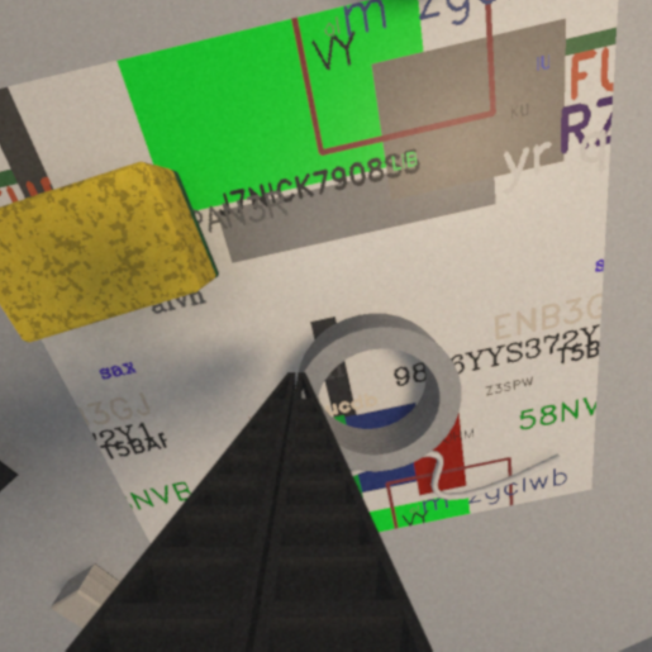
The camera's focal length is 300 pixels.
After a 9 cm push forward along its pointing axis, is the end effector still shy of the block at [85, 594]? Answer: No.
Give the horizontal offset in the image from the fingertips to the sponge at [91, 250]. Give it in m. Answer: Approximately 0.097 m left.
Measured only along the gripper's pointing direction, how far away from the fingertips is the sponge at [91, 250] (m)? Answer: Looks like 0.026 m.
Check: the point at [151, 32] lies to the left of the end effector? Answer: Yes.
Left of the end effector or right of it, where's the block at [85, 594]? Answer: The answer is left.
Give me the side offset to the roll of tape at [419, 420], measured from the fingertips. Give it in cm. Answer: Probably 7.7 cm right.
